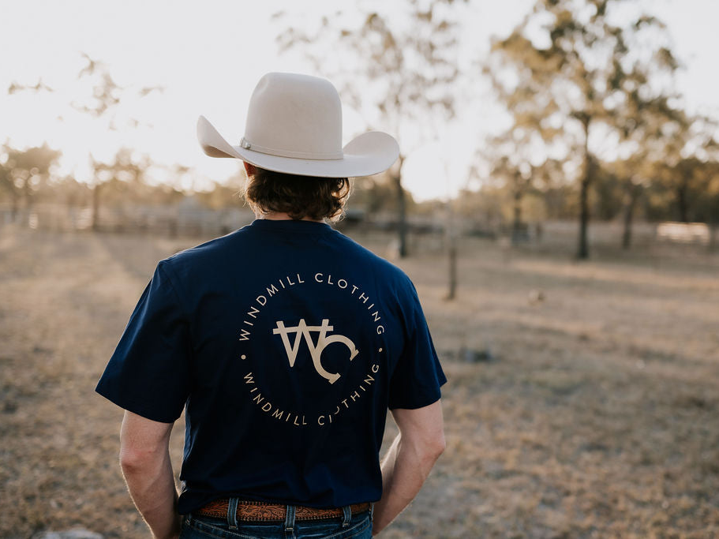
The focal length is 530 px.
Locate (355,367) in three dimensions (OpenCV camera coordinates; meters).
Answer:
(-0.01, 0.27, 1.46)

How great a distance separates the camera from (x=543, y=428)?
548 centimetres

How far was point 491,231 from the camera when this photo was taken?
2020 inches

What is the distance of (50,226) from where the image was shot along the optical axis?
34.4 metres

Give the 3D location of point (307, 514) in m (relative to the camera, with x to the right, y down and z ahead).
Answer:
(-0.14, 0.65, 1.40)

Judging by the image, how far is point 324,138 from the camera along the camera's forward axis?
1.55 meters

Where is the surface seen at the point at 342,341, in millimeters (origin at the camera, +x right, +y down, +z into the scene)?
(-44, 192, 1422)

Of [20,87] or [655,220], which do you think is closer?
[20,87]

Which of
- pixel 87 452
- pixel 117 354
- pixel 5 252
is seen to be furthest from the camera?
pixel 5 252

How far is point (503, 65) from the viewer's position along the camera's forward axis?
18.5 m

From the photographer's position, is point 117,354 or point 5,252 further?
point 5,252

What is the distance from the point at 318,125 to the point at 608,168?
4176cm

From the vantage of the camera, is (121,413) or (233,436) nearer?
(233,436)

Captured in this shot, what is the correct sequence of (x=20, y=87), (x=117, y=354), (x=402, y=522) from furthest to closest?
1. (x=20, y=87)
2. (x=402, y=522)
3. (x=117, y=354)

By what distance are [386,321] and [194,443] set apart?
61cm

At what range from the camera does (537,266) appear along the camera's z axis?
2427 centimetres

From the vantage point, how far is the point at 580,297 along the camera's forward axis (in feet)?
48.3

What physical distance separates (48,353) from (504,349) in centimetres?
674

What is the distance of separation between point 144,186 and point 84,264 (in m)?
44.5

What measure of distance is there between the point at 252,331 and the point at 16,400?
5380 mm

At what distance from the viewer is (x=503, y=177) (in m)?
40.0

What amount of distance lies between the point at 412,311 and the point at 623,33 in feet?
88.0

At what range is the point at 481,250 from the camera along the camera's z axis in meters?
34.9
